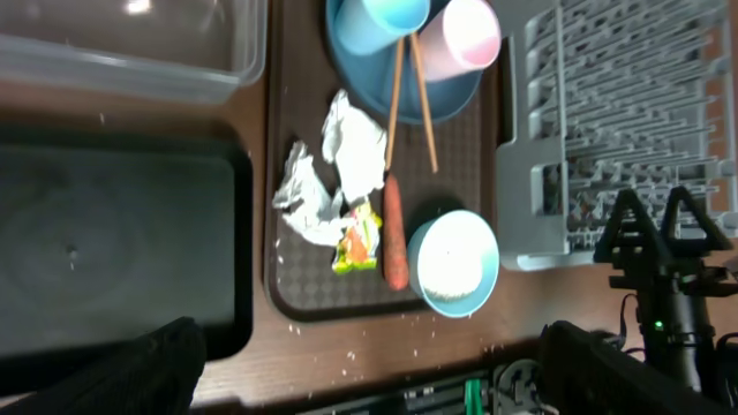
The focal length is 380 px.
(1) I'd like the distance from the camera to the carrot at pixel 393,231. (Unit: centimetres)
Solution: 41.4 centimetres
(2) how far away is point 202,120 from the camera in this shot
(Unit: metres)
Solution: 0.347 metres
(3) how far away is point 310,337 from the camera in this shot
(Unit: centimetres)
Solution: 38.9 centimetres
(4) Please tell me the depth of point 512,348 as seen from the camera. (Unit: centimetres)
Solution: 52.5 centimetres
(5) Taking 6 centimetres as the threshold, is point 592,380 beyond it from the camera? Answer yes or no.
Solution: yes
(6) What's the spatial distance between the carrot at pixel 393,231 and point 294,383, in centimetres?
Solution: 18.7 centimetres
